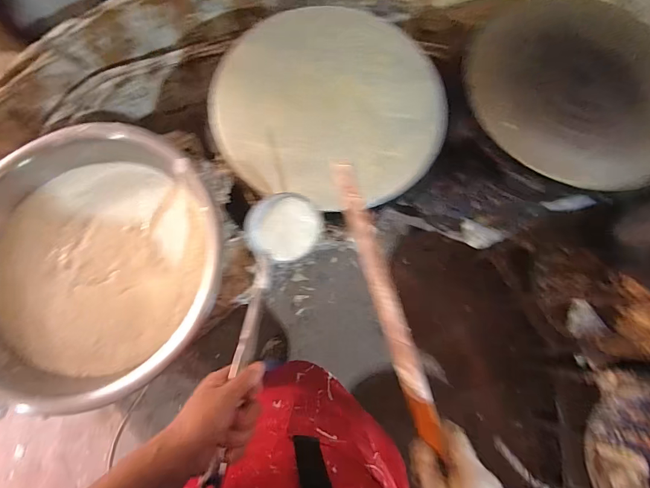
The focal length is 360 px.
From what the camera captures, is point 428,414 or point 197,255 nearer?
point 428,414

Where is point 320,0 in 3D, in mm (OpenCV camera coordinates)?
(-13, -595, 861)

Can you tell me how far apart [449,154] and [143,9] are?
2.536 ft

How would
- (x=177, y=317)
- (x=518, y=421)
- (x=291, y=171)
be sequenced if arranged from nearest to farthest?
(x=291, y=171) → (x=177, y=317) → (x=518, y=421)

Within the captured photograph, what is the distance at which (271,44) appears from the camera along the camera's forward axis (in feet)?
2.03

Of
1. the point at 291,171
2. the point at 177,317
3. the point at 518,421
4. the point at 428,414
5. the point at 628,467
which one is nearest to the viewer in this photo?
the point at 428,414

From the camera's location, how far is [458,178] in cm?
80.9

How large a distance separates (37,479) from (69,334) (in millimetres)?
1041

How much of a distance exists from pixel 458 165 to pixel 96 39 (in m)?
0.85

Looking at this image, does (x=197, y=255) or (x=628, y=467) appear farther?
(x=628, y=467)

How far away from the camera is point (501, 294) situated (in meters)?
1.42

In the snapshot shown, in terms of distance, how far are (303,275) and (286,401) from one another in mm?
822

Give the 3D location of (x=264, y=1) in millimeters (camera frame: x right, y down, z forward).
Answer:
(-151, -597, 860)

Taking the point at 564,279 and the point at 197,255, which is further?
the point at 564,279

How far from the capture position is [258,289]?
437 millimetres

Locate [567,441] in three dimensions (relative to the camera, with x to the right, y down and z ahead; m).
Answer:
(0.759, 0.619, 1.233)

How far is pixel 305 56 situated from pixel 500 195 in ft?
1.55

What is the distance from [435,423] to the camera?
39.7 cm

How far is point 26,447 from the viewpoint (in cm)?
126.0

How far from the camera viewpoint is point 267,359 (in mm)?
1288

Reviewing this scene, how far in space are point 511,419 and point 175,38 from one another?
5.506 ft

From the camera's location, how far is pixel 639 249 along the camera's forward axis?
0.73 metres

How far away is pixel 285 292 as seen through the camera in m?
1.41
